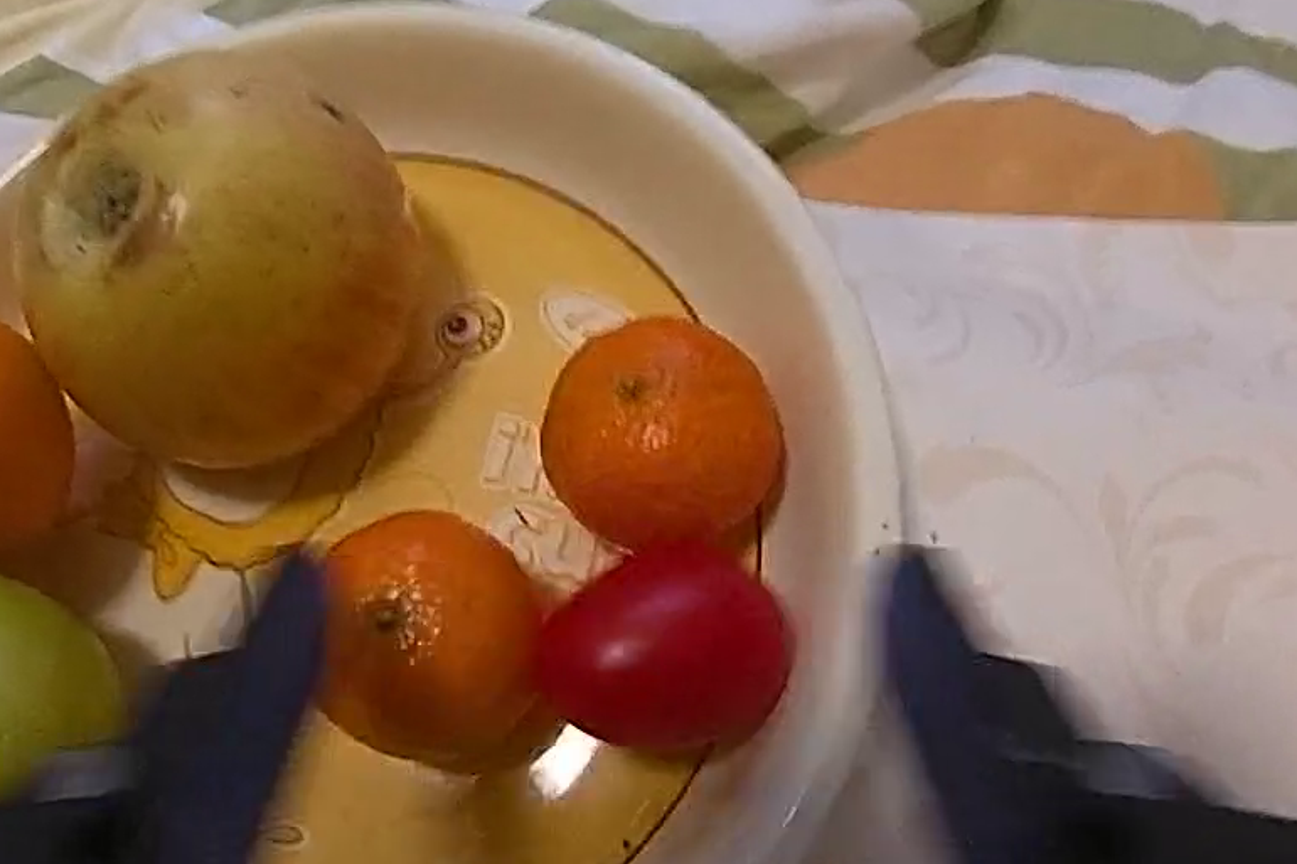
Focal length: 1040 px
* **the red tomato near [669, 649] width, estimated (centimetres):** 3
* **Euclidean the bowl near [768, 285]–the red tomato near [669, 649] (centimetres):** 6
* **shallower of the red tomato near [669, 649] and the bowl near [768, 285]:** red tomato
